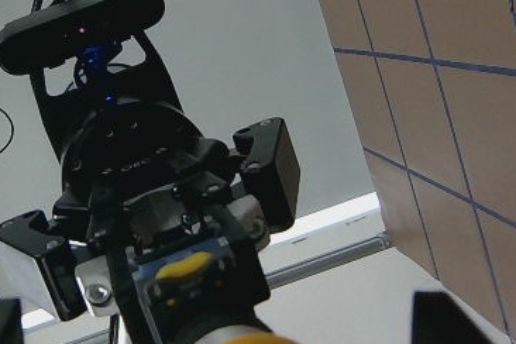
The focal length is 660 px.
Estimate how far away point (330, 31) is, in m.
1.465
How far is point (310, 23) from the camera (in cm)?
248.0
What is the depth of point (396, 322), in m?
2.380
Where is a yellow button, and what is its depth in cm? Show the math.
Pixel: (185, 268)
Endpoints: (157, 280), (213, 257)
Size in the image = √((213 − 157)² + (280 − 257)²) = 61 px
Physical size ≈ 1.7 cm
Depth = focal length × physical size / size in the image = 660 × 1.7 / 61 = 18.4 cm
